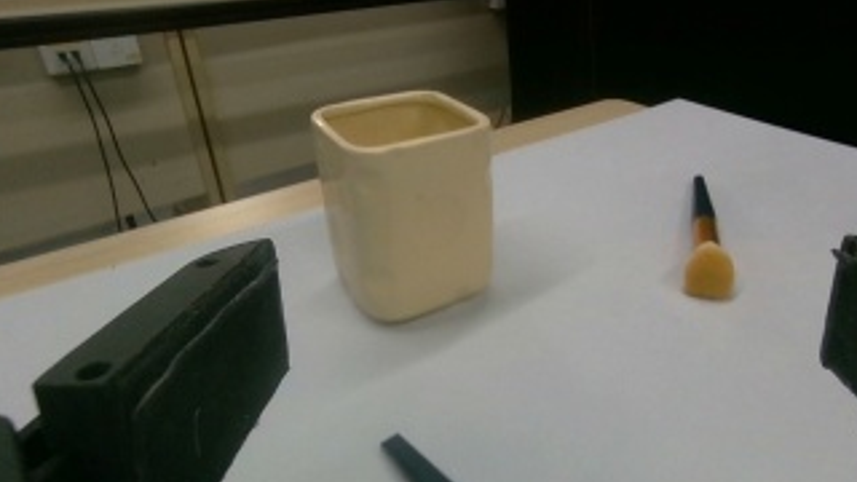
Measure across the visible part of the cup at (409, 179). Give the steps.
Actual size: about 13.1 cm
Opposite edges: (397, 95), (428, 313)
Apparent size = sqrt((428 - 397)^2 + (313 - 95)^2) = 220 px
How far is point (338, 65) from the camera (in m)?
1.571
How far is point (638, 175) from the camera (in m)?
0.512
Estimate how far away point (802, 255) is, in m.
0.393
